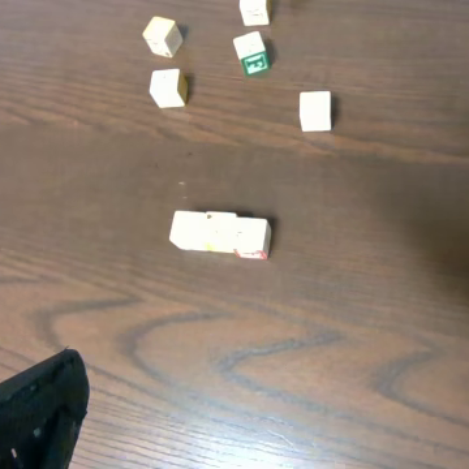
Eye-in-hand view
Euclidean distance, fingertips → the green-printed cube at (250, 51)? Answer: 17 inches
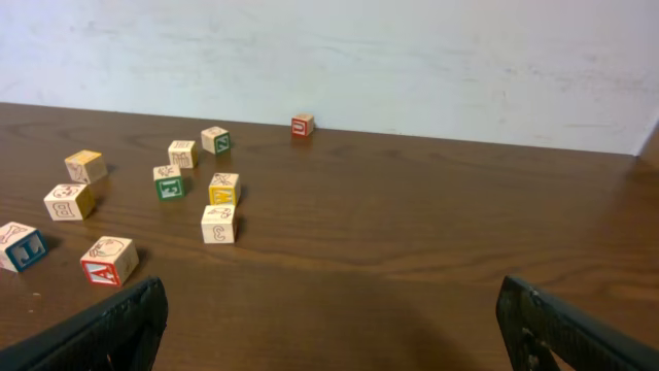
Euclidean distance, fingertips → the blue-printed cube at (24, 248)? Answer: 13 inches
